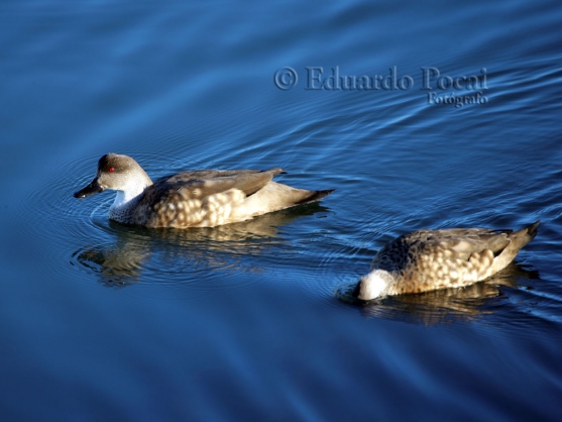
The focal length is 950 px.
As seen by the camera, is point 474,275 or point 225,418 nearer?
point 225,418

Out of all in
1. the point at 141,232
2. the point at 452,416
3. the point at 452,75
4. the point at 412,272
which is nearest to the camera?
the point at 452,416

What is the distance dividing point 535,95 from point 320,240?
489cm

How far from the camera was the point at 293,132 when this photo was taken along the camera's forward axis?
14236 mm

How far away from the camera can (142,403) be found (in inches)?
332

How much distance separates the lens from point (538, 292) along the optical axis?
1004 cm

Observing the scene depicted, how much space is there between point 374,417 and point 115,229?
5720 mm

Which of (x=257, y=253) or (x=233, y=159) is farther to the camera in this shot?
(x=233, y=159)

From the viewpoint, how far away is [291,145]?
14041mm

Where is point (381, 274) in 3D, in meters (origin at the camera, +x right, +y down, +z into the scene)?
(1.07, 0.67, 10.17)

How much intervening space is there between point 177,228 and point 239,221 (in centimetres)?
84

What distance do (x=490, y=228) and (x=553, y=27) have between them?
616 cm

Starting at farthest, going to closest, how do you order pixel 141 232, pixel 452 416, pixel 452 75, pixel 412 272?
pixel 452 75 → pixel 141 232 → pixel 412 272 → pixel 452 416

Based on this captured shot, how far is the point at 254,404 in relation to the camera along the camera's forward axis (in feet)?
27.3

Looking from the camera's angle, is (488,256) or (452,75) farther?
(452,75)

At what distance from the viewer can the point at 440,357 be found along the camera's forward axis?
349 inches

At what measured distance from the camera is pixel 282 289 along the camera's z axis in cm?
1037

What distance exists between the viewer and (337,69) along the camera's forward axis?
50.4ft

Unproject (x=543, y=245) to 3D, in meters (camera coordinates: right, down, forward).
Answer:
(3.01, 0.40, 10.96)

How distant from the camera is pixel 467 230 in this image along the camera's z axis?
10750mm

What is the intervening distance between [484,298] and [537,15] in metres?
7.95

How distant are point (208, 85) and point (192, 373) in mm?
7275

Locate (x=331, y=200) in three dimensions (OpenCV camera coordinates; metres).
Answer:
(0.67, -0.14, 12.72)
